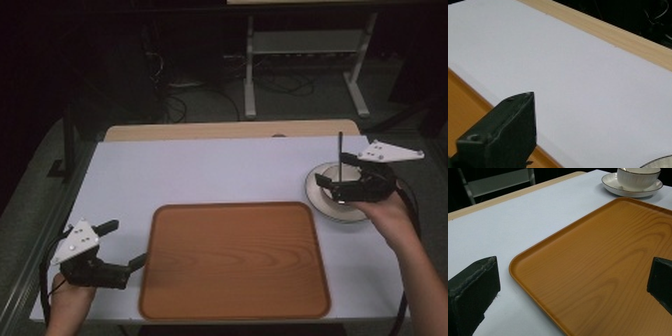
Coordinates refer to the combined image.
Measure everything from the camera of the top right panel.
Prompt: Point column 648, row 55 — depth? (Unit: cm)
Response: The camera is 44 centimeters from point column 648, row 55.

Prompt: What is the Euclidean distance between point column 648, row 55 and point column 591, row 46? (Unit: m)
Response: Around 0.11 meters.

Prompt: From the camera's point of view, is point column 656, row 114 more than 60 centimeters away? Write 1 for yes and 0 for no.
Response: 0

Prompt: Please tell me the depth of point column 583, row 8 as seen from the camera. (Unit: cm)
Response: 151 centimeters, roughly.

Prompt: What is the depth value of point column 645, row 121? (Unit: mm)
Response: Estimated at 295 millimeters.

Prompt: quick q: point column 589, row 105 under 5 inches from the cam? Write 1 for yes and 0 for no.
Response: 0

